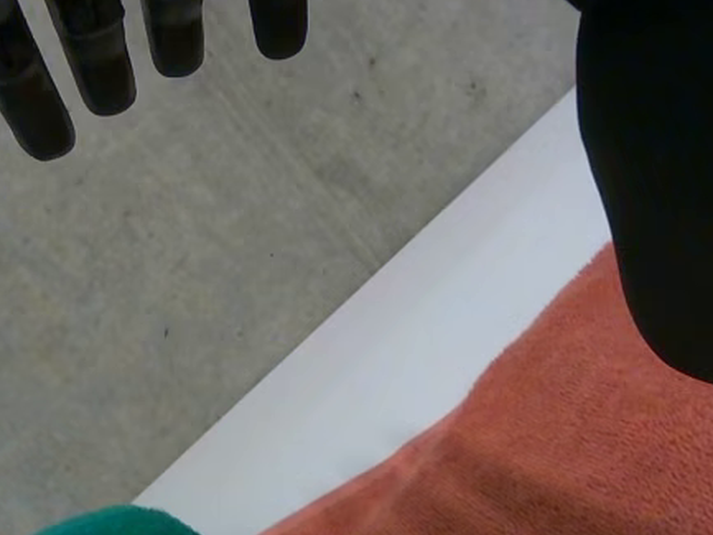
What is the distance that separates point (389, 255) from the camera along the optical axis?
0.70 meters

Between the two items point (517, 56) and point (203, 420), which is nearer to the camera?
point (203, 420)

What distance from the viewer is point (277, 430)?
49.5 centimetres

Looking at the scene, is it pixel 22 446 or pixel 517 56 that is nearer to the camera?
pixel 22 446

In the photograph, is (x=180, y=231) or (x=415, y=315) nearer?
(x=415, y=315)

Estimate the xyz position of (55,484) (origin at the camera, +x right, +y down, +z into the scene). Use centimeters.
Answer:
(-28.7, 20.8, 58.4)

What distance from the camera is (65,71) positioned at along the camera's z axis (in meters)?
0.58

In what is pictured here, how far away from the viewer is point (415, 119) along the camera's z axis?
0.71 meters

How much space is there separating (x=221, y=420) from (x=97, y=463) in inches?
4.93

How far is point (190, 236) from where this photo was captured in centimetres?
62.7

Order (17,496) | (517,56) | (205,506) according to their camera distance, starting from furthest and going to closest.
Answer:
(517,56)
(17,496)
(205,506)

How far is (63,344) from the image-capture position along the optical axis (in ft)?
1.93

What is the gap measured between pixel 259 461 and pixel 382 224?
0.31 m

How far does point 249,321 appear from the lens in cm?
64.7

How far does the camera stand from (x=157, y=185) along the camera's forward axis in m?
0.62

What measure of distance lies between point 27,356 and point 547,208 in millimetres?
473

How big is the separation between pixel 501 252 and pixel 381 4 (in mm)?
345

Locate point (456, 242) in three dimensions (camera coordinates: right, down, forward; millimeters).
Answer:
(86, -21, 577)

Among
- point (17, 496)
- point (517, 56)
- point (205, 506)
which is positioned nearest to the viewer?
point (205, 506)

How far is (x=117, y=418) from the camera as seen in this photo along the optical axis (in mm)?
604

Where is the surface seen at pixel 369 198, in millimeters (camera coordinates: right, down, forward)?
(12, -72, 689)

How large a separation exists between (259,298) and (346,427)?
26.4 cm

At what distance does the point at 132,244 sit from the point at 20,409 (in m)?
0.19
